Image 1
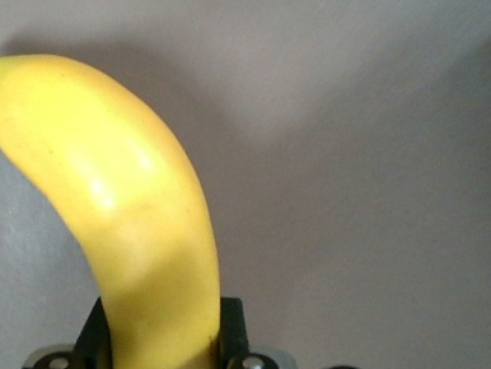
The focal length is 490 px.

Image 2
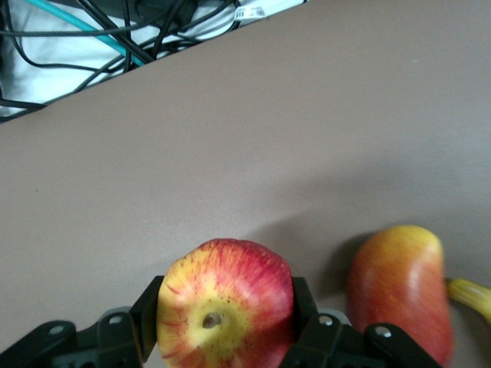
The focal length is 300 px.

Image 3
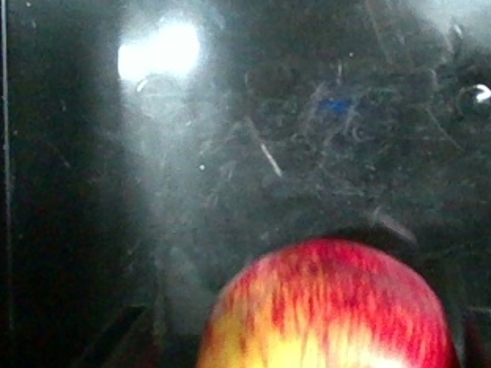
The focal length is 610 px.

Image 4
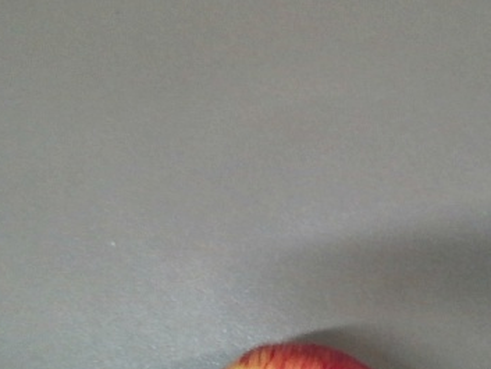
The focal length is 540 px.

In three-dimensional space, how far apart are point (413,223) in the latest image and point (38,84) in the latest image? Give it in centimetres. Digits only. 16.0
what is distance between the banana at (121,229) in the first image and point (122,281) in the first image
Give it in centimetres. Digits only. 1.5
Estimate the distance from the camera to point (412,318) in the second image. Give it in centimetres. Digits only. 18.3
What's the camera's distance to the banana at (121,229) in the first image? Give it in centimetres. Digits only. 12.7
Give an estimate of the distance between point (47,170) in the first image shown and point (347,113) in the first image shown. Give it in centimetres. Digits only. 10.7
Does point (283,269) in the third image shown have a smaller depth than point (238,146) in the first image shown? yes
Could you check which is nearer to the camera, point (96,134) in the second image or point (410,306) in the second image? point (410,306) in the second image
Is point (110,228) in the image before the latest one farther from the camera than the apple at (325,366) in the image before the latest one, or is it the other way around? point (110,228) in the image before the latest one
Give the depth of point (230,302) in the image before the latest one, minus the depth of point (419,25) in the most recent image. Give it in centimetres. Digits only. -5.6
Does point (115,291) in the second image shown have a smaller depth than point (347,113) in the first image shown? no
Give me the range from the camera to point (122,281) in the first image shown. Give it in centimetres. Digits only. 13.1
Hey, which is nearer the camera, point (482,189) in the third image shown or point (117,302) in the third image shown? point (482,189) in the third image shown
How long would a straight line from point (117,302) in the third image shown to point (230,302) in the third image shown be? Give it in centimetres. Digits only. 7.3
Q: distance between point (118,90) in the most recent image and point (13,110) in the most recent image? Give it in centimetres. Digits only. 4.6
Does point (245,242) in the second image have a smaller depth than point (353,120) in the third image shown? yes
